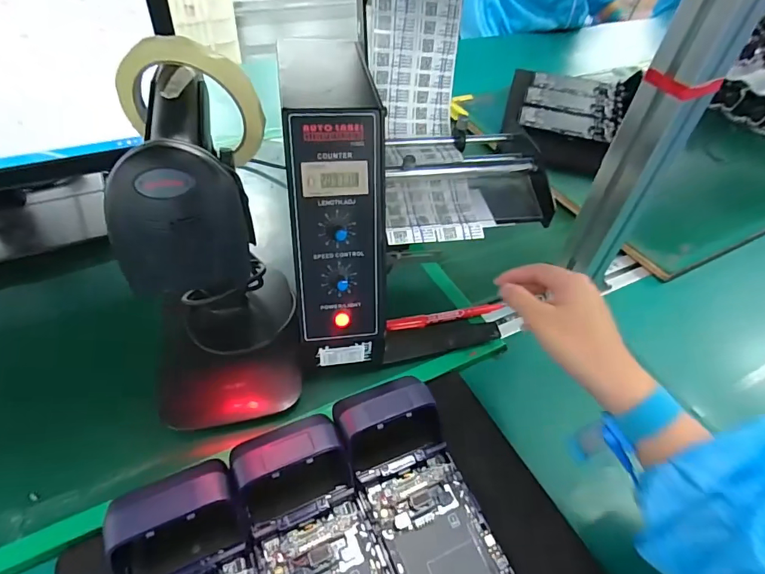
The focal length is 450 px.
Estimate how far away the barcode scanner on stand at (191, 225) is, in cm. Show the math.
Edge pixels: (161, 64), (262, 418)
True span ≈ 27.4 cm
Span in pixels = √((262 - 161)² + (418 - 64)²) = 368 px
Depth = focal length · true span / span in pixels = 450 · 27.4 / 368 = 33.5 cm
